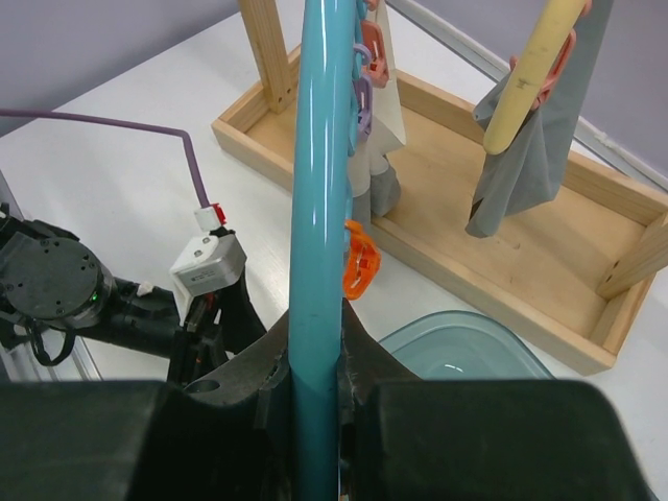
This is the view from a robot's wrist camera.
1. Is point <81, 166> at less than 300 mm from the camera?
No.
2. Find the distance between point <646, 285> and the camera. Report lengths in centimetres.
44.0
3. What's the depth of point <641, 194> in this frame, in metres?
0.494
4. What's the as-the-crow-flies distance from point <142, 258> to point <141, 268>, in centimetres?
1.5
